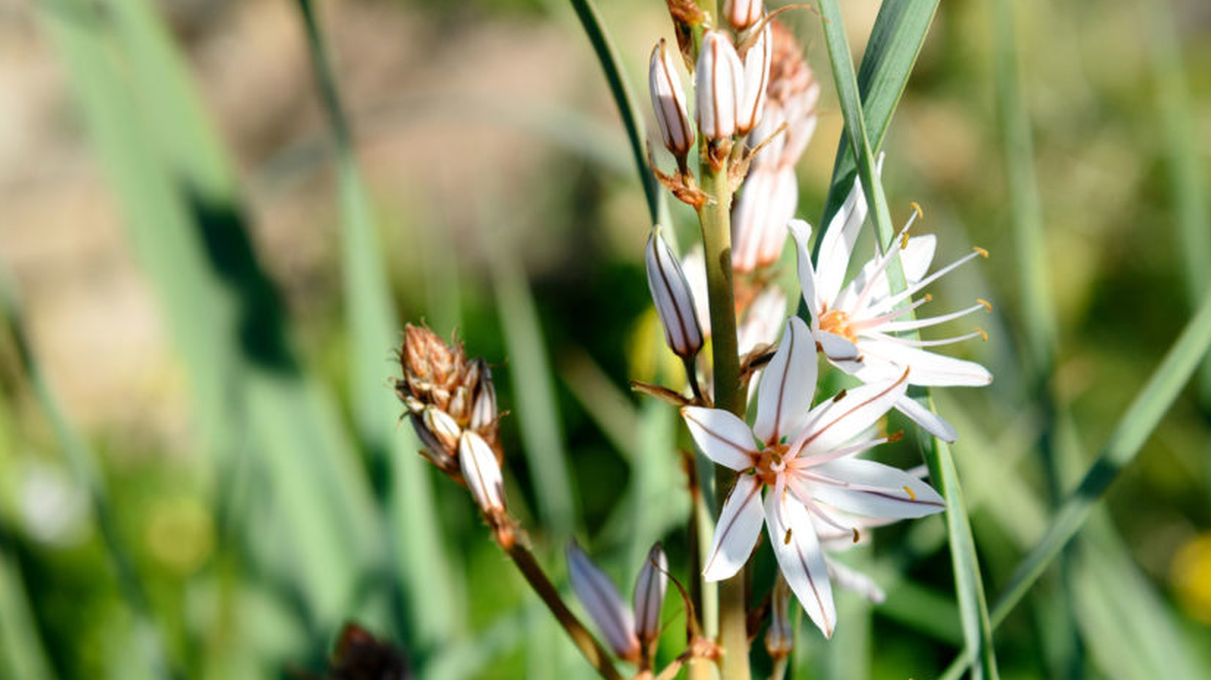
How far is the cluster of buds at column 453, row 414 from where the picture was taken? Report lengths in meters. 0.204
Need depth of the white flower at column 804, row 472 from the camera. Report lengths in meters. 0.198
Along the viewing direction, how far away is the flower petal at column 801, row 559? Report lengths in meters. 0.184
What's the distance from my viewpoint to the spot at pixel column 849, row 500? Report lengths in meters. 0.194
